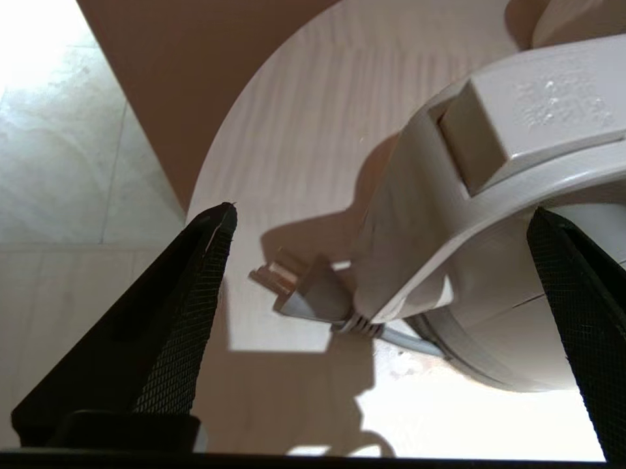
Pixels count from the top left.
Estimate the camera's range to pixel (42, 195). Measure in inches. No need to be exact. Its depth is about 45 in.
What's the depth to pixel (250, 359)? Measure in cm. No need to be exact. Roughly 25 cm.
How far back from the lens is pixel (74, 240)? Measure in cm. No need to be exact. Roughly 111 cm.
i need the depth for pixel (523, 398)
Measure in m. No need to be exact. Maybe 0.25 m.
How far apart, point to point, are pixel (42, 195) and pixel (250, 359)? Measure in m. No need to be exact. It's about 1.13 m.
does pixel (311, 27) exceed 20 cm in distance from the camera Yep
